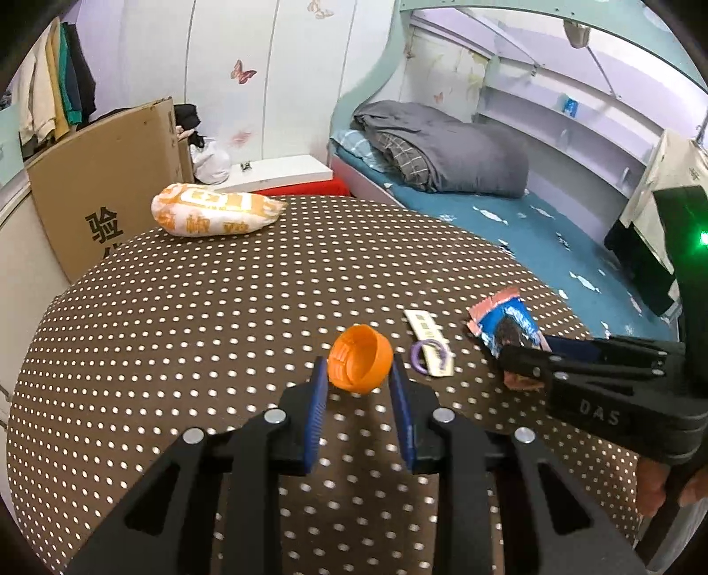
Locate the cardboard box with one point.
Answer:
[102,199]

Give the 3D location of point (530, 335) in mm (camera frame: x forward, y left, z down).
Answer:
(154, -116, 26)

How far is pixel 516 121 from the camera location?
53.63 inches

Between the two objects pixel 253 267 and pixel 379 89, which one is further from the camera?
pixel 379 89

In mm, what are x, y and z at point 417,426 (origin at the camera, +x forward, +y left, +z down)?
(73, -18, 39)

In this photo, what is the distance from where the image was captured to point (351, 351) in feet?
0.395

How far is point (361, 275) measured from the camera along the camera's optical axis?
0.722ft

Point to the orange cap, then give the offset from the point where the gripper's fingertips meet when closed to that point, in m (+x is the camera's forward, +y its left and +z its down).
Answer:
(361, 365), offset (-0.015, -0.002, -0.005)

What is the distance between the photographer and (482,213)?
1029 millimetres

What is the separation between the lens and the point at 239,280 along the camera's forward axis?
19.9 cm

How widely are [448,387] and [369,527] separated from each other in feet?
0.316

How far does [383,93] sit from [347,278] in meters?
1.565

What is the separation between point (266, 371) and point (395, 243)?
170 mm

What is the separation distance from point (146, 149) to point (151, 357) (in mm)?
615

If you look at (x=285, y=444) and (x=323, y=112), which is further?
(x=323, y=112)

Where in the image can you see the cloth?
(199, 310)

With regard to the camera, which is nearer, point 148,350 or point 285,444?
point 285,444

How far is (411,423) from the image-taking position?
74mm

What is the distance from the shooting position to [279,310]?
0.184 m

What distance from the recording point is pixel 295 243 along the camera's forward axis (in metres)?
0.241
